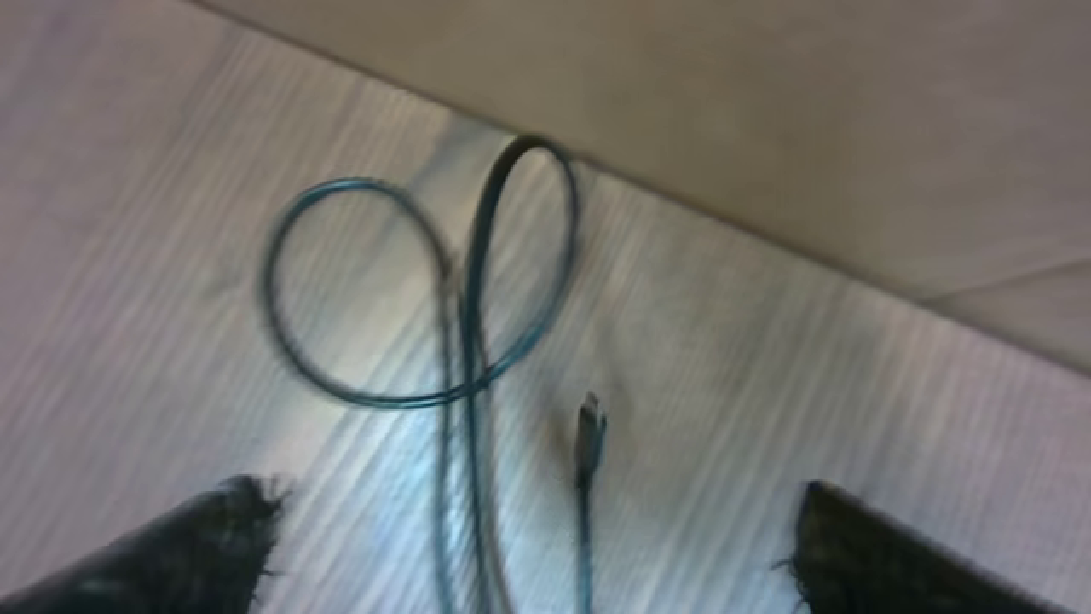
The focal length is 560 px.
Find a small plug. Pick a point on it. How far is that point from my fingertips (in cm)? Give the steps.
Where the fingertips would meet: pixel (539, 507), depth ≈ 9.5 cm
Small plug: pixel (592, 417), depth ≈ 22.5 cm
Forward = object depth - fingertip depth = 22.5 - 9.5 = 13.0 cm
Right of the fingertips ≈ 2.1 cm
Down from the fingertips ≈ 1.1 cm
Distance = sqrt(forward^2 + right^2 + down^2) = sqrt(13.0^2 + 2.1^2 + 1.1^2) = 13.2 cm
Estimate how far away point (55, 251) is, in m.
0.252
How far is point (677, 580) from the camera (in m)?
0.213
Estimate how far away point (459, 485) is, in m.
0.224
